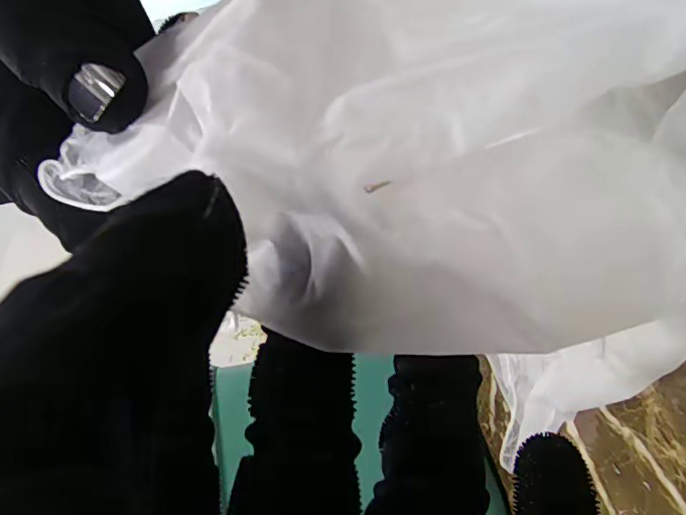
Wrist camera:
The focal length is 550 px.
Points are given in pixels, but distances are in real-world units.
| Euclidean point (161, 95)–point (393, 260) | 6.8 centimeters |
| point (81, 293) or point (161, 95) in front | Point (81, 293) |
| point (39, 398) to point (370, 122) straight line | 8.2 centimeters |
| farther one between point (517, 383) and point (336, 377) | Point (517, 383) |
